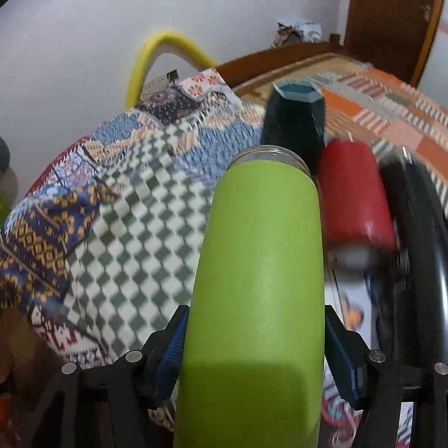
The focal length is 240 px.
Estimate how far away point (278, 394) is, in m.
0.07
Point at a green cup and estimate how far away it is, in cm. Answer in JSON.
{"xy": [260, 266], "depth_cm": 8.8}
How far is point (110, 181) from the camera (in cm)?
29.1
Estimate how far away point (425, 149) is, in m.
0.53
